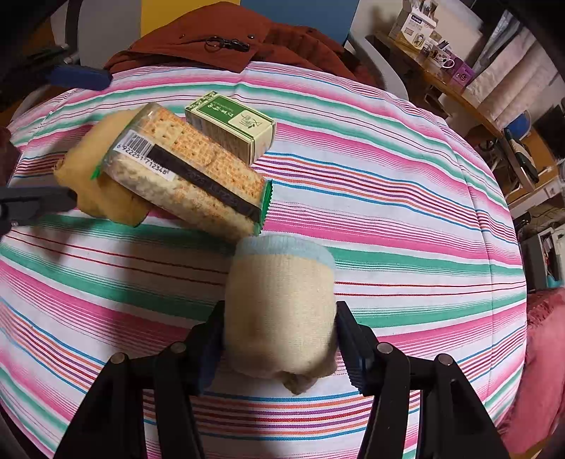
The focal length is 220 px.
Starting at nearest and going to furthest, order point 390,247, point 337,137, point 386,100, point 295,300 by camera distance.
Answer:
point 295,300 → point 390,247 → point 337,137 → point 386,100

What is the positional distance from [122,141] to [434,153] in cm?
32.7

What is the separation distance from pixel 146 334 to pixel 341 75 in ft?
1.41

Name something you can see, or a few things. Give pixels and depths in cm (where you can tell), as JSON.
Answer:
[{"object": "striped cloth", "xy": [388, 219], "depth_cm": 16.6}, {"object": "rust-red jacket", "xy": [212, 42]}]

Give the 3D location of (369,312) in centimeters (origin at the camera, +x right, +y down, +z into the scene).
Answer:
(6.1, 4.5, 13.8)

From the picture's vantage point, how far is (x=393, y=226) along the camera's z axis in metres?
0.17

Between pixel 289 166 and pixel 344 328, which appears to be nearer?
pixel 344 328

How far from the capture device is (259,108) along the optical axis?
18.4 centimetres

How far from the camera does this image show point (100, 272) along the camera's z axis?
0.374ft

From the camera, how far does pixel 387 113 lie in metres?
0.22

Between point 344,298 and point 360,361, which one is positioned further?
point 344,298

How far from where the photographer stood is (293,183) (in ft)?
0.53

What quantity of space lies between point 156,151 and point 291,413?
168 millimetres

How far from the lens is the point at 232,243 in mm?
132

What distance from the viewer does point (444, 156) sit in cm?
22.2

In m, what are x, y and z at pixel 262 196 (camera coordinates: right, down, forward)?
(-0.012, -0.033, 0.138)

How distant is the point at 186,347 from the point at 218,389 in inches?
2.24

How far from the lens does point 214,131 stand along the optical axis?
140mm
